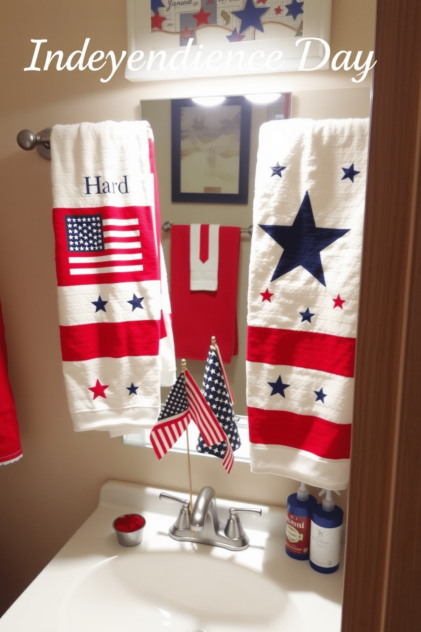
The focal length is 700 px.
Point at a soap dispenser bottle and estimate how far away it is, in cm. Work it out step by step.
Location: (326, 534)
Opposite edges: (324, 572), (329, 489)
Apparent size = √((329 − 324)² + (572 − 489)²) = 83 px
Real size ≈ 14.6 cm
Depth = focal length × real size ÷ apparent size = 700 × 14.6 ÷ 83 = 123.1 cm
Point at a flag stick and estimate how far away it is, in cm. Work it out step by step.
Location: (189, 466)
Opposite edges: (182, 359), (191, 512)
Apparent size = √((191 − 182)² + (512 − 359)²) = 153 px
Real size ≈ 28.5 cm
Depth = focal length × real size ÷ apparent size = 700 × 28.5 ÷ 153 = 130.4 cm
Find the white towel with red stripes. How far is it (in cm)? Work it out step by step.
Location: (305, 298)
Opposite edges: (297, 478), (312, 121)
Apparent size = √((312 − 297)² + (478 − 121)²) = 357 px
Real size ≈ 59.6 cm
Depth = focal length × real size ÷ apparent size = 700 × 59.6 ÷ 357 = 116.9 cm
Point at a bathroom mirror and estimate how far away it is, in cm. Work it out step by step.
Location: (236, 213)
Opposite edges: (178, 445), (264, 104)
Apparent size = √((264 − 178)² + (445 − 104)²) = 352 px
Real size ≈ 64.4 cm
Depth = focal length × real size ÷ apparent size = 700 × 64.4 ÷ 352 = 128.1 cm
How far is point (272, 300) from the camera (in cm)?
119.6
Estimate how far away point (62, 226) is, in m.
1.24
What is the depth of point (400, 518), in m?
0.67
